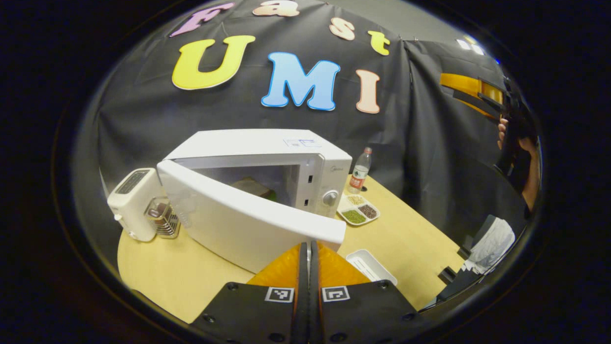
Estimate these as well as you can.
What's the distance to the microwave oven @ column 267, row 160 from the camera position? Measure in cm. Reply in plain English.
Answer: 33.5 cm from the camera.
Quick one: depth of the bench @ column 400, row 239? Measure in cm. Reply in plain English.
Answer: About 44.0 cm from the camera.
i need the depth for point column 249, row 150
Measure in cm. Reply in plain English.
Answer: It's 33.1 cm away.
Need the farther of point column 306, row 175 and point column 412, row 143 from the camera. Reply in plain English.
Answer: Point column 412, row 143 is the more distant one.
